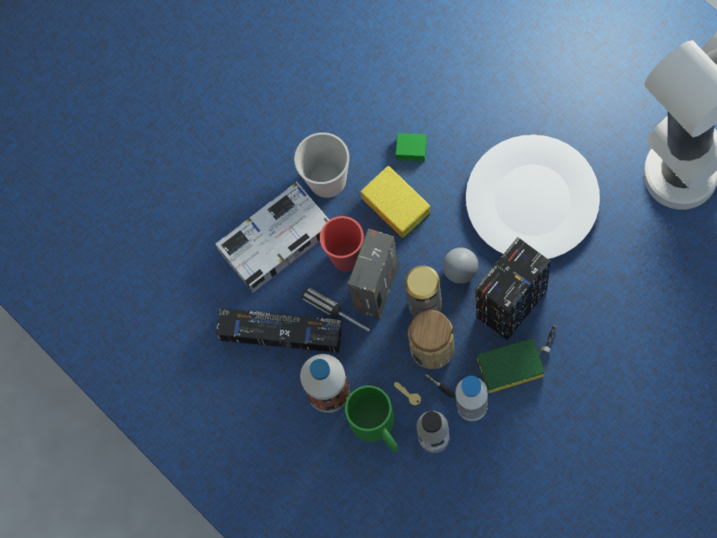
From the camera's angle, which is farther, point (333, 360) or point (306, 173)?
point (306, 173)

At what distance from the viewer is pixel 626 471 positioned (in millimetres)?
2556

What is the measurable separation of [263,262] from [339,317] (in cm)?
14.9

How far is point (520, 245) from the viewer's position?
2.502m

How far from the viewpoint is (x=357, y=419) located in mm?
2606

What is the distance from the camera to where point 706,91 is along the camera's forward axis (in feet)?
7.375

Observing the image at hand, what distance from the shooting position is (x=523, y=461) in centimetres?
257.2

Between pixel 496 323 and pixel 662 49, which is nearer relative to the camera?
pixel 496 323

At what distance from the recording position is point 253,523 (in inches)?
101.33

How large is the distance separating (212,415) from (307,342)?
0.627 ft

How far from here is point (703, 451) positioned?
2.556 meters

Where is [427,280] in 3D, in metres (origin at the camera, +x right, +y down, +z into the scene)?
(0.106, 0.017, 2.529)

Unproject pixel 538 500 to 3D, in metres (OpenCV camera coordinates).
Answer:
(0.275, 0.355, 2.552)

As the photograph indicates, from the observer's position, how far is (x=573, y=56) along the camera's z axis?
2766 millimetres

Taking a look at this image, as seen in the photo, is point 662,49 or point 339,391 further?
point 662,49

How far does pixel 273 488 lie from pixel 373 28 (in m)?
0.794

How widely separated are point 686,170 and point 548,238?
0.850 ft
